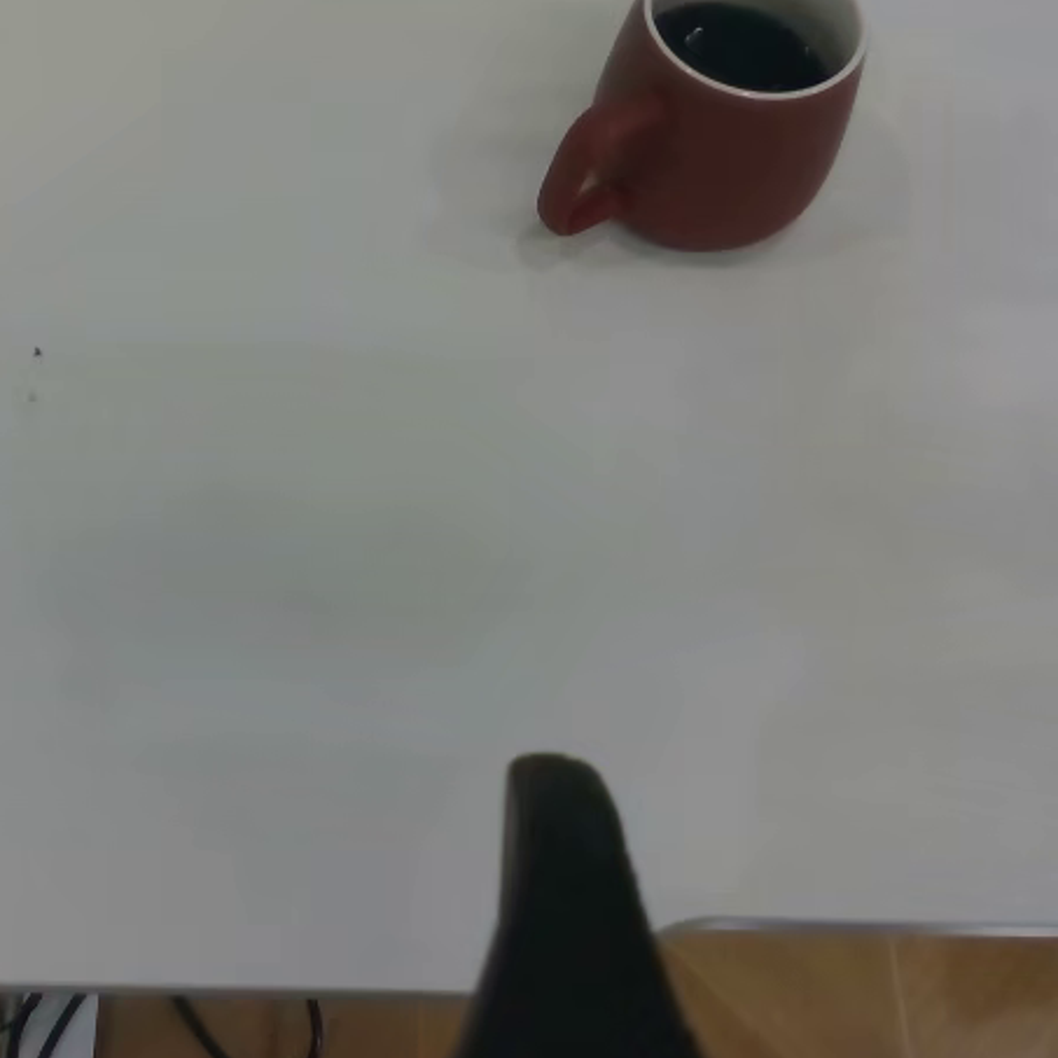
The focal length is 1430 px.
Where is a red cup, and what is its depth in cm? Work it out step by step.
Location: (697, 162)
Opposite edges: (610, 57), (831, 168)
Apparent span = √((831 − 610)² + (168 − 57)²) = 247 px
Real span ≈ 9.2 cm
Depth = focal length × real span / apparent span = 1430 × 9.2 / 247 = 53.3 cm
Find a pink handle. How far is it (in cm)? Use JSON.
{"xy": [582, 197], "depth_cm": 53.9}
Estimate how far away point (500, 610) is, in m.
0.508
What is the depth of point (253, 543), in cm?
51.9
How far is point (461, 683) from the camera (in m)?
0.497
